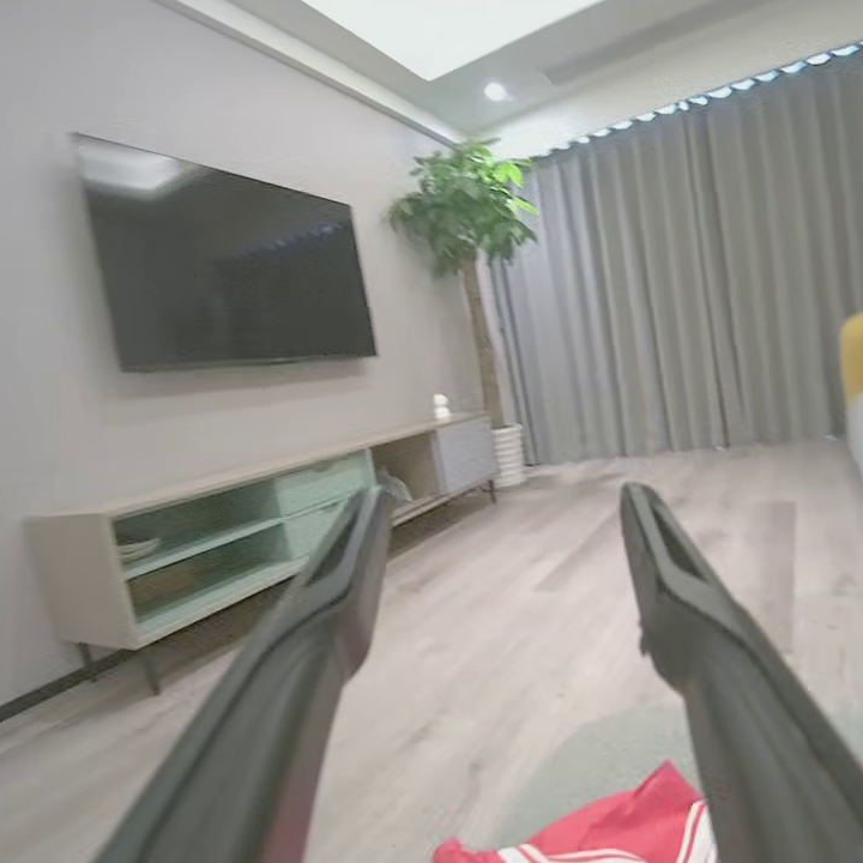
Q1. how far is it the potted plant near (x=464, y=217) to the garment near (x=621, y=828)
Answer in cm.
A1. It comes to 319.6 centimeters.

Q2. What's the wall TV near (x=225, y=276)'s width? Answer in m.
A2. Approximately 0.741 meters.

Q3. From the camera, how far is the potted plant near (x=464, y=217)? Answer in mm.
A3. Roughly 3142 millimeters.

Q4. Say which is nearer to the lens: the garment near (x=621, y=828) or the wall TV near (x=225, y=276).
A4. Should be the garment.

